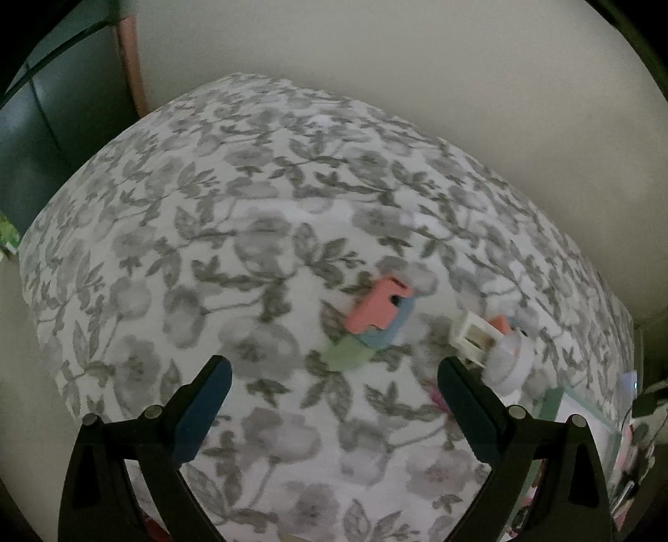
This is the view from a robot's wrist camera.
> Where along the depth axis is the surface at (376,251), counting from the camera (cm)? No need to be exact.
Roughly 27 cm from the viewpoint.
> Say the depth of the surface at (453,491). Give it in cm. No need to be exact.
Depth: 17 cm.
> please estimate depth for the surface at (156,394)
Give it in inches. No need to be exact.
7 in, roughly.
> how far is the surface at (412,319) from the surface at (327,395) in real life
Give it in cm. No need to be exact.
That's roughly 11 cm.
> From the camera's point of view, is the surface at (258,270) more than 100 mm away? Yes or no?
Yes.
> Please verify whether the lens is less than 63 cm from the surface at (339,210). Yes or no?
Yes.
